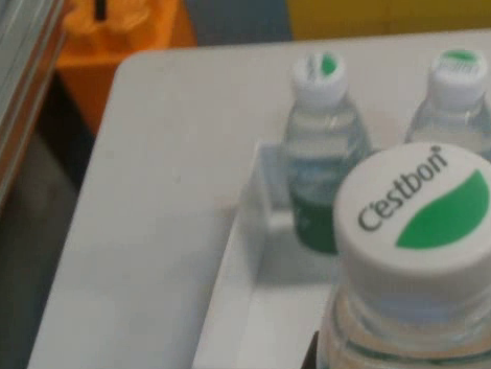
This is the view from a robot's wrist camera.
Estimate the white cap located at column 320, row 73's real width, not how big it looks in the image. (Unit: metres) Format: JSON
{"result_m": 0.032}
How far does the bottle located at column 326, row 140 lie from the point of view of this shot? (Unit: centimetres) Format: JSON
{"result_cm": 39.2}
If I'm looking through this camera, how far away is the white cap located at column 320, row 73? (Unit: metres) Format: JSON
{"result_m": 0.365}
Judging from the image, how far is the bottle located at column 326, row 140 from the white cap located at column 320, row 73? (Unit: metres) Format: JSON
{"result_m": 0.043}
